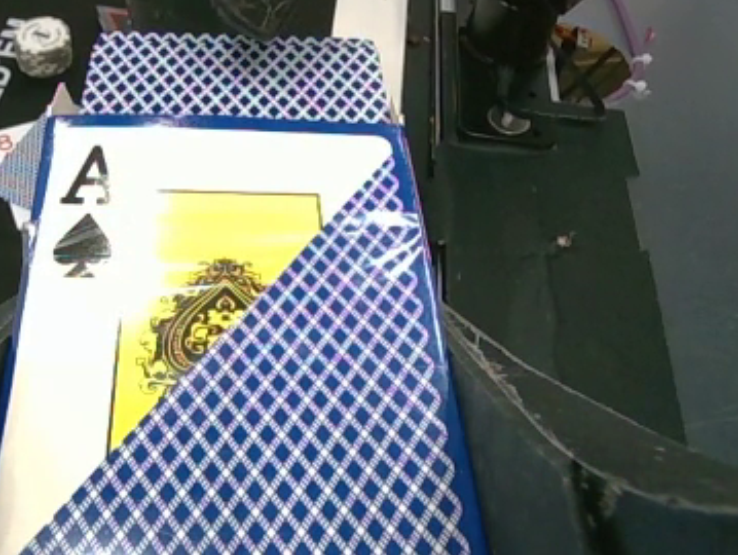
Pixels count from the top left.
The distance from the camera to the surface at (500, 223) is 541 millimeters.
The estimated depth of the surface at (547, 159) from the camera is 581 millimeters.
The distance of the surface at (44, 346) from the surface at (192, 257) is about 26 millimeters.
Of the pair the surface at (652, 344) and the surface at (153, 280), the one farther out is the surface at (652, 344).
